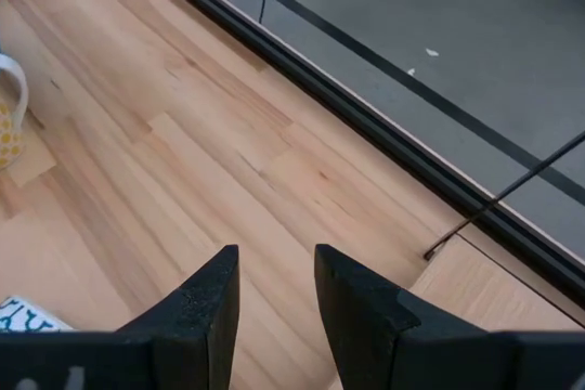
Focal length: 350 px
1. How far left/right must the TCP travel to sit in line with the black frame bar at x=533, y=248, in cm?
right 23.0 centimetres
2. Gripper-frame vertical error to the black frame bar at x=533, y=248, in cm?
down 8.7 centimetres
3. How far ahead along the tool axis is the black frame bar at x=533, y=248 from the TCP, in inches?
approx. 6.5 inches
